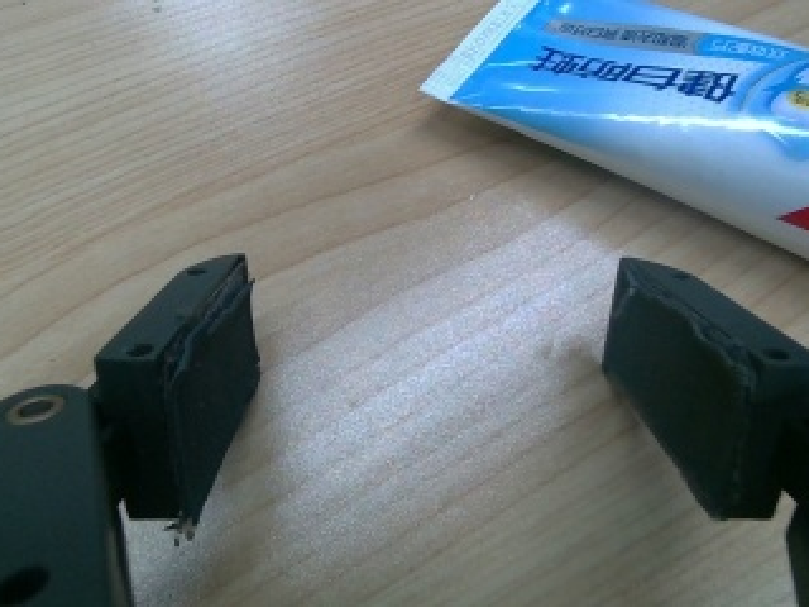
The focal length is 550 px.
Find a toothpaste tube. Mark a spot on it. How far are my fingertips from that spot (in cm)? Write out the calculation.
Where the fingertips would meet: pixel (421, 280), depth ≈ 10.8 cm
Toothpaste tube: pixel (769, 132), depth ≈ 10.3 cm
Ahead = object depth − fingertip depth = 10.3 − 10.8 = -0.5 cm
Right of the fingertips ≈ 6.6 cm
Down from the fingertips ≈ -2.8 cm
Distance = √(ahead² + right² + down²) = √((-0.5)² + 6.6² + (-2.8)²) = 7.2 cm
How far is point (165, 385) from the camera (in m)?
0.07
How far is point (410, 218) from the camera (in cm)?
12.2
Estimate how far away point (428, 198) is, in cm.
12.5
